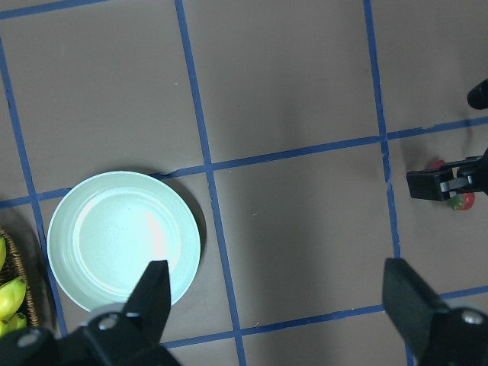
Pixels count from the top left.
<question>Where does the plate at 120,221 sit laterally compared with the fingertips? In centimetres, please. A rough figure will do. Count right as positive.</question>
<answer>-18</answer>
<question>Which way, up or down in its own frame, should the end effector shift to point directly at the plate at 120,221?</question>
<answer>down</answer>
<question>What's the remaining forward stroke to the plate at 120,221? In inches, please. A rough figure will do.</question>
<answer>11</answer>
